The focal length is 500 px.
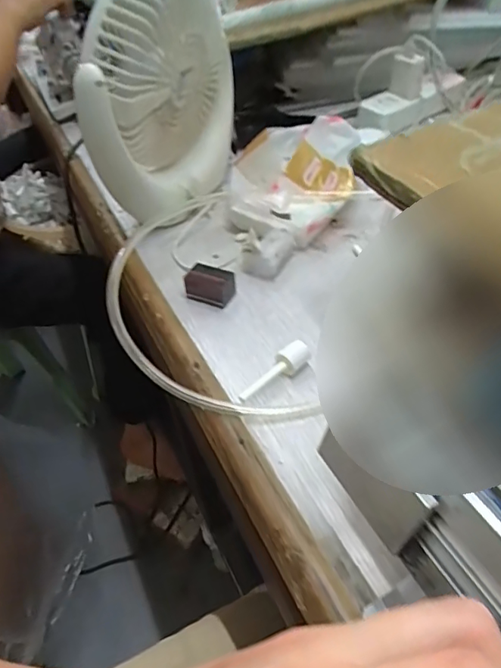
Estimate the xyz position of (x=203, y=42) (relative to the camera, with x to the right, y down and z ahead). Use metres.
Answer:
(-0.042, -0.262, 0.450)

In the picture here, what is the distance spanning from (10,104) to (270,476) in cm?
131.3

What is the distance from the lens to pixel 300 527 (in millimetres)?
278

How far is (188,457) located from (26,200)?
561mm

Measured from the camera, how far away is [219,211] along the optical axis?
0.521 metres

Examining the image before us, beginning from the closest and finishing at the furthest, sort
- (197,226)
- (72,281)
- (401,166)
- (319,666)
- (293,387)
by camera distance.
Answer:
1. (319,666)
2. (401,166)
3. (293,387)
4. (197,226)
5. (72,281)

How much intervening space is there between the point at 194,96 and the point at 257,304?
0.724 ft

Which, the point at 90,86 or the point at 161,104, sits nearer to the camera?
the point at 90,86

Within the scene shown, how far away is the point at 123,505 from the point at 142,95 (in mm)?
870

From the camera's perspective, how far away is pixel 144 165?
19.74 inches

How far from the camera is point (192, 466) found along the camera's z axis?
1006 mm

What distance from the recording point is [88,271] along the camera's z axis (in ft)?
2.776

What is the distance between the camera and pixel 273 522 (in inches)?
11.04

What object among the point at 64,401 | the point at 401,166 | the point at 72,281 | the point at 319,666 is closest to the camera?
the point at 319,666

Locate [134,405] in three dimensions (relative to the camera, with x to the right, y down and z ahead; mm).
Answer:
(-270, 166, 1165)

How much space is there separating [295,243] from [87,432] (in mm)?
948

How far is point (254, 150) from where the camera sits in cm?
50.1

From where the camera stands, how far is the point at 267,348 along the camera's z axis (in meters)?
0.382

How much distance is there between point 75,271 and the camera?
2.771ft

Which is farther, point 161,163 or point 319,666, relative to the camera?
point 161,163

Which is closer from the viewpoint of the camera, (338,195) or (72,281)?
(338,195)

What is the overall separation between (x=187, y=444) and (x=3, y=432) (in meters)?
0.363

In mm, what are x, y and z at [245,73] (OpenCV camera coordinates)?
(-7, -368, 707)
